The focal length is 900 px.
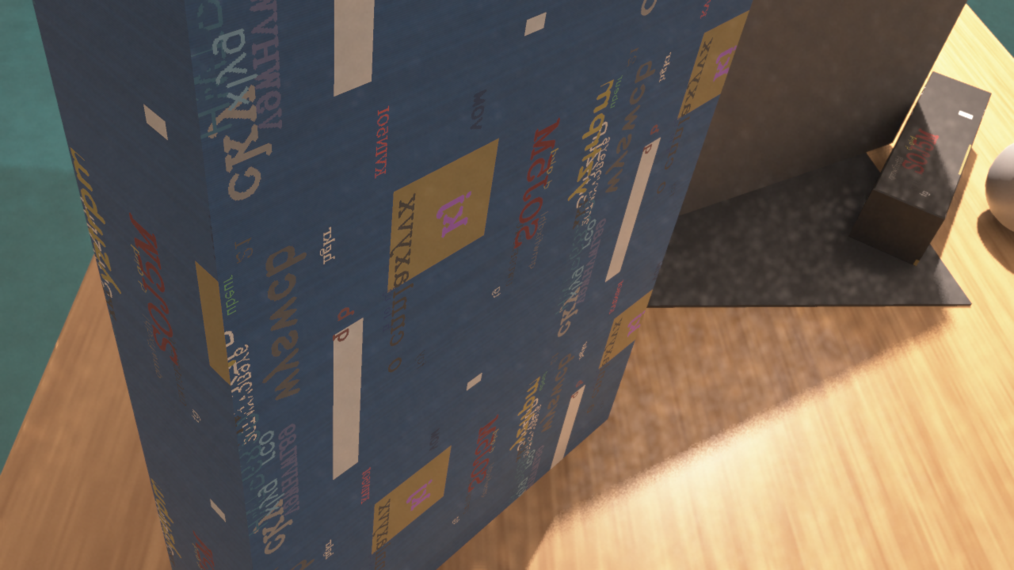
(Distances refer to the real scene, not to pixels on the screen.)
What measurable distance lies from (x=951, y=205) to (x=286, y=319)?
54.6 cm

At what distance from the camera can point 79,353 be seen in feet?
1.38

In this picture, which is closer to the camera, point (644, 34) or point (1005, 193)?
point (644, 34)

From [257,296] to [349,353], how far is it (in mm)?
43

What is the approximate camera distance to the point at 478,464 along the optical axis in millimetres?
335

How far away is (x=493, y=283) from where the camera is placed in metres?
0.26

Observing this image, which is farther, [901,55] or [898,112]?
[898,112]

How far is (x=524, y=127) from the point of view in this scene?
0.735 ft

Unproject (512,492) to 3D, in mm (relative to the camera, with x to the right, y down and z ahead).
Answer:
(3, 89, 386)

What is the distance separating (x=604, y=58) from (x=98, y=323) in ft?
1.02

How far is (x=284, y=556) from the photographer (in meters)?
0.26

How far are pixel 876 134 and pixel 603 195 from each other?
16.66 inches

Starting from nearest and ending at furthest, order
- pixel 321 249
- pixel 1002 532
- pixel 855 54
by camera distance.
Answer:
pixel 321 249 < pixel 1002 532 < pixel 855 54

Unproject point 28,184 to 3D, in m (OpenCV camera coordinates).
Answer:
(-0.956, -0.202, 1.794)

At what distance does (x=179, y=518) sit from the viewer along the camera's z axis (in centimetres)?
27.8

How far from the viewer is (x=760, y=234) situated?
554 mm

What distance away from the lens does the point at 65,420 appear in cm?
39.5
